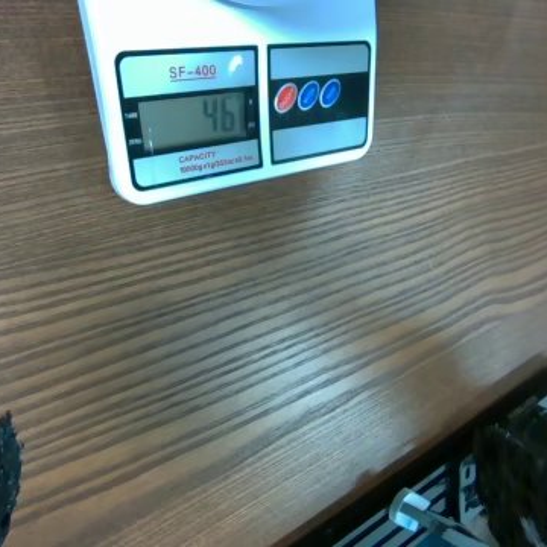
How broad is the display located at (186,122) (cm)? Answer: 2.0
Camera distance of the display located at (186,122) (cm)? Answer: 21.2
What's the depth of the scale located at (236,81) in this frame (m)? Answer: 0.220
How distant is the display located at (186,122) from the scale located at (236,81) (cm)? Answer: 3.1
